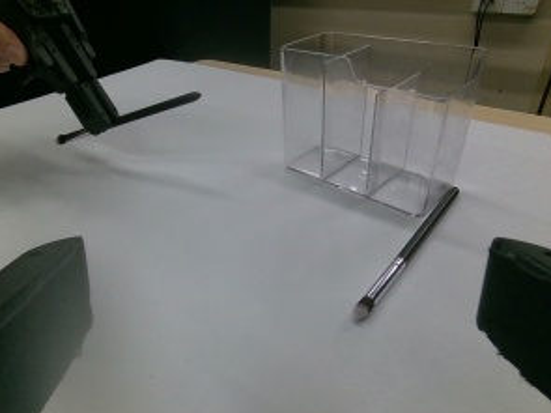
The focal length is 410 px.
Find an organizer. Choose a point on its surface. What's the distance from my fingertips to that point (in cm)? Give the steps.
Where the fingertips would meet: pixel (277, 246), depth ≈ 11.2 cm
Organizer: pixel (380, 92), depth ≈ 25.3 cm
Forward = object depth - fingertip depth = 25.3 - 11.2 = 14.1 cm
Right of the fingertips ≈ 7.5 cm
Down from the fingertips ≈ -8.8 cm
Straight-line distance = √(forward² + right² + down²) = √(14.1² + 7.5² + (-8.8)²) = 18.2 cm
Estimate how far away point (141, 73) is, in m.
0.64
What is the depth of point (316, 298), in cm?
22.9
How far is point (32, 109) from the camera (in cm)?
54.0
